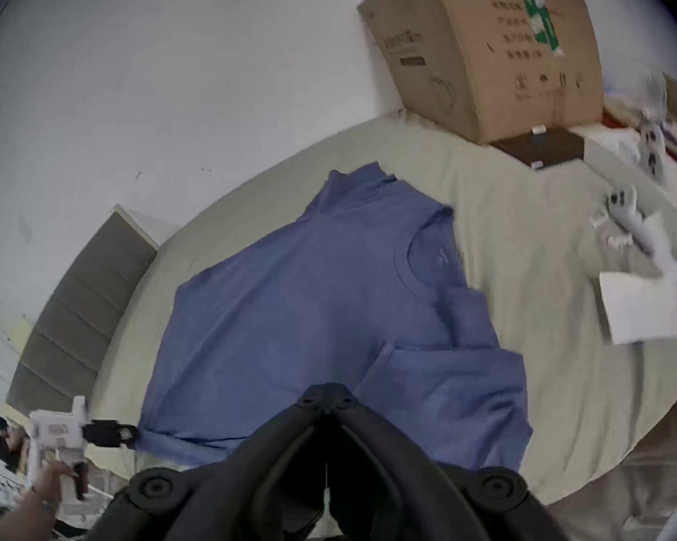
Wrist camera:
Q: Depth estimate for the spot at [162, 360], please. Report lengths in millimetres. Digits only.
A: 440
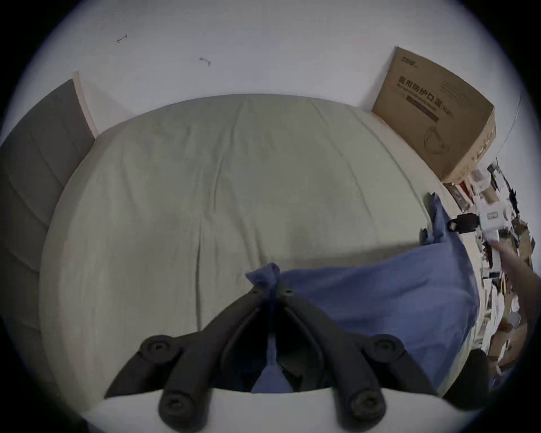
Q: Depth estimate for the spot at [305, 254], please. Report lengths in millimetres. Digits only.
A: 204
